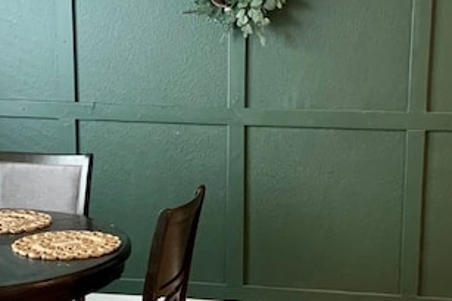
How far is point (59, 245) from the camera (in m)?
2.935
